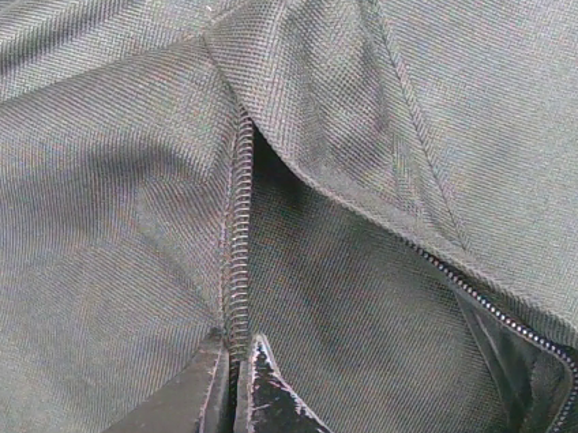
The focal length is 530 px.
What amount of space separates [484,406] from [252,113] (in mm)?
113

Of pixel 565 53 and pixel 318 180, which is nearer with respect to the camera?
pixel 318 180

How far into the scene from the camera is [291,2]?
0.520 feet

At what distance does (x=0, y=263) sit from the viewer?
0.179m

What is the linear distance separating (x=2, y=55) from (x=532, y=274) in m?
0.191

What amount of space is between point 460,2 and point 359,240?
83 mm

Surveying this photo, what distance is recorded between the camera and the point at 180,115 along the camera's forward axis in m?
0.156

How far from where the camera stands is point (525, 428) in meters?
0.161

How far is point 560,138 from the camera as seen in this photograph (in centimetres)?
17.3

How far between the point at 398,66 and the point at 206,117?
2.54 inches

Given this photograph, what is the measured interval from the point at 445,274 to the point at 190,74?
0.305 ft

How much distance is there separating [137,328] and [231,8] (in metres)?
0.105

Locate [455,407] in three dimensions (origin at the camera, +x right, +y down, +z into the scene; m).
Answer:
(0.052, 0.060, 0.163)

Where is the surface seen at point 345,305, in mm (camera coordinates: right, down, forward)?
(18, 29, 169)

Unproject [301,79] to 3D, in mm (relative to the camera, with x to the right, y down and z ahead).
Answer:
(3, -38, 153)

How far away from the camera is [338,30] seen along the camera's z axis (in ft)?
0.532

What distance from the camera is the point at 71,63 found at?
0.182 m

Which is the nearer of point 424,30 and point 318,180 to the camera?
point 318,180

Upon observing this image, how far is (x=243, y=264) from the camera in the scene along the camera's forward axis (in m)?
0.126

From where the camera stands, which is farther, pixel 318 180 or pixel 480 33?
pixel 480 33

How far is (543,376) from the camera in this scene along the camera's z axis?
0.517 ft
